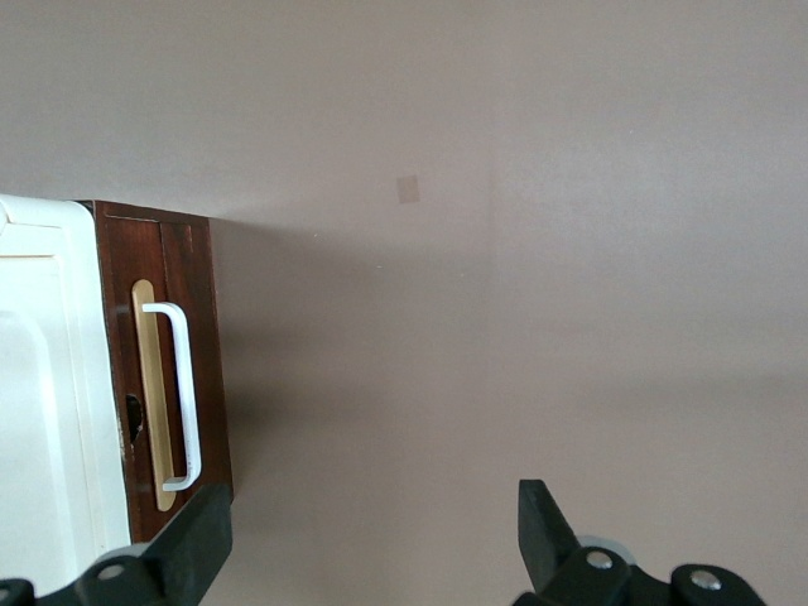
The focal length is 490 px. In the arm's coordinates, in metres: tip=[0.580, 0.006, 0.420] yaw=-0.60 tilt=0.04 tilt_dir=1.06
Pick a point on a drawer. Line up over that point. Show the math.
Drawer: pixel (188, 272)
Spot straight below the gripper: (396, 310)
Error right in the picture ≈ -0.215 m
Error up in the picture ≈ 0.052 m
Picture right, in the arm's axes = (cos(yaw), sin(yaw)) = (cos(-0.60), sin(-0.60)) = (0.825, -0.565)
Picture up, in the arm's axes = (-sin(yaw), cos(yaw)) = (0.565, 0.825)
Move = error right * picture right + error up * picture up = -0.215 * (0.825, -0.565) + 0.052 * (0.565, 0.825) = (-0.148, 0.164) m
New position = tip + move = (0.580, 0.006) + (-0.148, 0.164) = (0.432, 0.170) m
Length of the move = sqrt((-0.148)^2 + 0.164^2) = 0.221 m
Already lined up (within 0.02 m)? 0.221 >= 0.02, so no
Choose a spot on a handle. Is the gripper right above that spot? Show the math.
Handle: pixel (186, 392)
Spot straight below the gripper: (396, 310)
Error right in the picture ≈ -0.192 m
Error up in the picture ≈ -0.055 m
Picture right, in the arm's axes = (cos(yaw), sin(yaw)) = (cos(-0.60), sin(-0.60)) = (0.825, -0.565)
Picture up, in the arm's axes = (-sin(yaw), cos(yaw)) = (0.565, 0.825)
Move = error right * picture right + error up * picture up = -0.192 * (0.825, -0.565) + (-0.055) * (0.565, 0.825) = (-0.189, 0.063) m
New position = tip + move = (0.580, 0.006) + (-0.189, 0.063) = (0.391, 0.069) m
Length of the move = sqrt((-0.189)^2 + 0.063^2) = 0.199 m
Lined up (within 0.02 m)? 0.199 >= 0.02, so no
